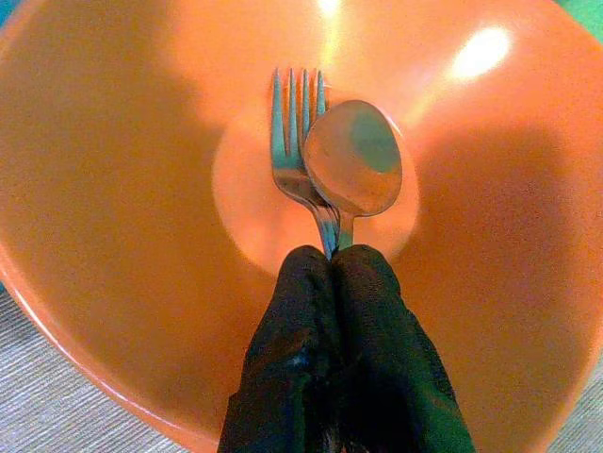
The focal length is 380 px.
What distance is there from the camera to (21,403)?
118 mm

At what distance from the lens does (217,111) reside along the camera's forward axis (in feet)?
0.470

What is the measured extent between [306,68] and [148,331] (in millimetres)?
112

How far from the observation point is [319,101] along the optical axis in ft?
0.492

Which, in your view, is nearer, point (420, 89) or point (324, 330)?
point (324, 330)

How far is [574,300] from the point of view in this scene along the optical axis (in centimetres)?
12.2

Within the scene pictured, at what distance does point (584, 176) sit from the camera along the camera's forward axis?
13.6cm

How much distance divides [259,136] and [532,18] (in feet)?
0.362

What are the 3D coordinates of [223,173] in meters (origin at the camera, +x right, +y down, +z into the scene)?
(-0.029, -0.019, 0.145)

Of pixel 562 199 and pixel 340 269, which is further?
pixel 562 199

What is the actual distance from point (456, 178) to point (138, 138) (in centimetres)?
12.2

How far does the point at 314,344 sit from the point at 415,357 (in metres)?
0.017

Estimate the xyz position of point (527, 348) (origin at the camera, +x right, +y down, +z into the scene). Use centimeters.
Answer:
(6.9, 3.9, 11.7)

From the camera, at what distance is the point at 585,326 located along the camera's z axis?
0.380ft

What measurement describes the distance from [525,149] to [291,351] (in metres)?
0.134

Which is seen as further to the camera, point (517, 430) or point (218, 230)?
point (218, 230)

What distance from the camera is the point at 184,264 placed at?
0.126 meters

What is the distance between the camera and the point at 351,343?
0.067 metres

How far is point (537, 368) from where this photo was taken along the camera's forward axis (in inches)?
4.42

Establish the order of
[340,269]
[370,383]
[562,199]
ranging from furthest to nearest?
[562,199]
[340,269]
[370,383]

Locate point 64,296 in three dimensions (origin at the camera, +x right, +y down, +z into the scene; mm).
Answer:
(-57, 18, 92)

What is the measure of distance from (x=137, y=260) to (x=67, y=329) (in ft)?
0.092

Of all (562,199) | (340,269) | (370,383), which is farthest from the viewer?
(562,199)
